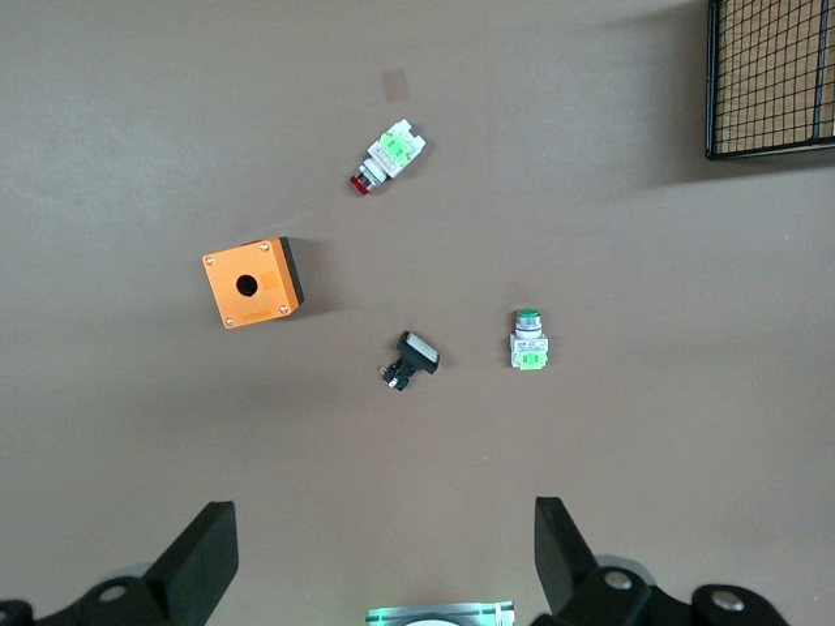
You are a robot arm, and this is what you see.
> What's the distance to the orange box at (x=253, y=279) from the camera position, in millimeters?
515 mm
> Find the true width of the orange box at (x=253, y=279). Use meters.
0.085 m
